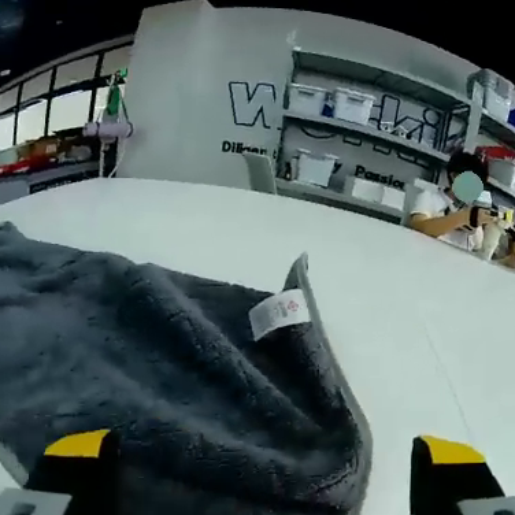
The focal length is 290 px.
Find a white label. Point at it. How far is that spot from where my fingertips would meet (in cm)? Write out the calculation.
Where the fingertips would meet: at (289, 416), depth ≈ 12.8 cm
White label: at (278, 314), depth ≈ 21.6 cm
Forward = object depth - fingertip depth = 21.6 - 12.8 = 8.8 cm
Right of the fingertips ≈ -0.1 cm
Down from the fingertips ≈ -4.4 cm
Total distance = √(forward² + right² + down²) = √(8.8² + (-0.1)² + (-4.4)²) = 9.8 cm
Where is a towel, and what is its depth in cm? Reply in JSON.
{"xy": [128, 373], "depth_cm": 18.8}
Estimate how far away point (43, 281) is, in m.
0.26
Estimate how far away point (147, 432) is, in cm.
13.5
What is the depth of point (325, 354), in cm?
20.8
